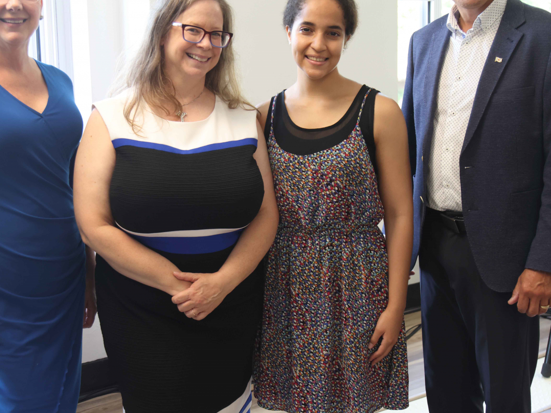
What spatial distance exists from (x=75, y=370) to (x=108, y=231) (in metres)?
0.50

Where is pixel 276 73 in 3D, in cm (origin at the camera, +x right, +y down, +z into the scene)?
(0, -66, 321)

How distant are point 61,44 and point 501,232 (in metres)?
2.16

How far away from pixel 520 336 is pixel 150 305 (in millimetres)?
1011

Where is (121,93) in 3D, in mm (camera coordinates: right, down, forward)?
(-390, -288, 1629)

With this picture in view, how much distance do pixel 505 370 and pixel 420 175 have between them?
583mm

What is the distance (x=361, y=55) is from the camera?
3.50 m

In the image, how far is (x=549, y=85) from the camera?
1.67 metres

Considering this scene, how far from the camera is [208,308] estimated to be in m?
1.56

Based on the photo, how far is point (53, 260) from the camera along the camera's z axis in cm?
164

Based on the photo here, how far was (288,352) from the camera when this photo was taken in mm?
1742

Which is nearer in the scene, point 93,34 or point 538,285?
point 538,285

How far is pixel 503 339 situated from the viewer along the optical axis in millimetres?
1807

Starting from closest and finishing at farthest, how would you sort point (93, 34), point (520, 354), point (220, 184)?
point (220, 184) → point (520, 354) → point (93, 34)

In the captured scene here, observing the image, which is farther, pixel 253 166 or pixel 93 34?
pixel 93 34

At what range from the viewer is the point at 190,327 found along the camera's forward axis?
1.61 metres

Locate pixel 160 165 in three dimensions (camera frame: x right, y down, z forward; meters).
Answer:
(-0.27, -0.09, 1.50)

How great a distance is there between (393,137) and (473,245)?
14.9 inches

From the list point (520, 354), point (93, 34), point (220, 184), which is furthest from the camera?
point (93, 34)

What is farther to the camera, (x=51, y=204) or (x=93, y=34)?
(x=93, y=34)

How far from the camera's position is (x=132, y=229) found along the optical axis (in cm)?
152

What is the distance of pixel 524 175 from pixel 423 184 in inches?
11.4

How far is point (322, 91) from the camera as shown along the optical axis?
1717mm
